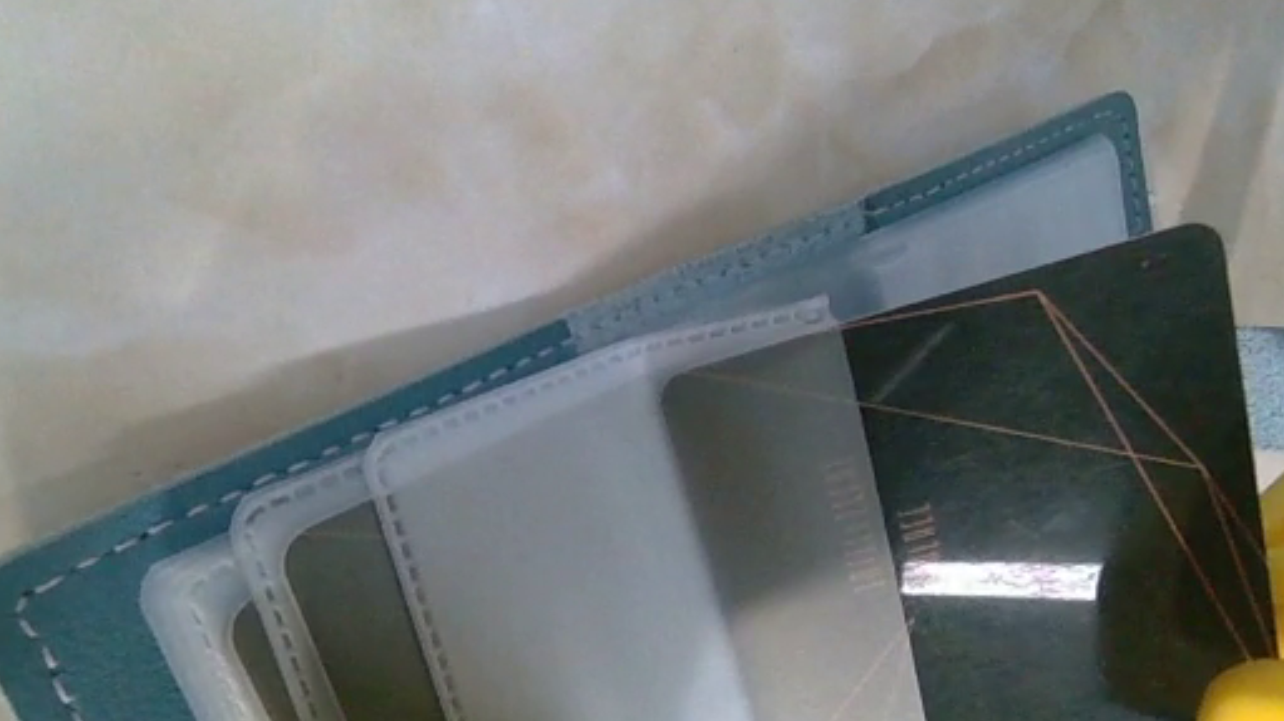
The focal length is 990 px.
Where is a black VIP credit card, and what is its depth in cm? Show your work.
Location: (1056, 433)
Opposite edges: (916, 655), (1268, 585)
Apparent size = √((1268 - 916)² + (655 - 585)²) = 359 px
Actual size ≈ 3.5 cm
Depth = focal length × actual size / apparent size = 990 × 3.5 / 359 = 9.7 cm
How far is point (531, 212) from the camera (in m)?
0.10
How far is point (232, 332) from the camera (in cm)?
8.5
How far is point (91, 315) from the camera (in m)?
0.08
